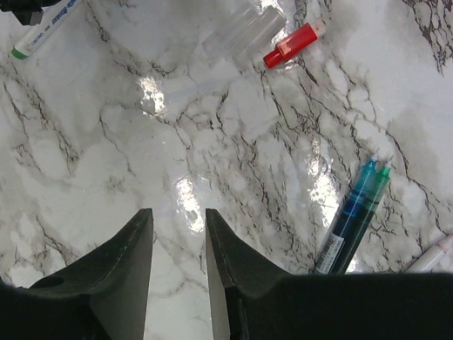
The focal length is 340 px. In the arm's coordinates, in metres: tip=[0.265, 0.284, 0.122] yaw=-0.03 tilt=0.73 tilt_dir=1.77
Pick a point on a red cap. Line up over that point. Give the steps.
Red cap: pixel (273, 58)
Spot straight below the gripper: (211, 175)
Gap right in the picture ≈ 0.042 m
Gap up in the picture ≈ 0.078 m
Picture right, in the arm's axes = (cos(yaw), sin(yaw)) = (cos(-0.03), sin(-0.03)) = (1.000, -0.030)
Picture up, in the arm's axes = (-sin(yaw), cos(yaw)) = (0.030, 1.000)
Move = gap right × picture right + gap up × picture up = 0.042 × (1.000, -0.030) + 0.078 × (0.030, 1.000) = (0.044, 0.077) m
Target = tip + move = (0.265, 0.284) + (0.044, 0.077) = (0.309, 0.361) m
Length of the move = √(0.044² + 0.077²) = 0.089 m
Already lined up (within 0.02 m)? 0.089 ≥ 0.02, so no
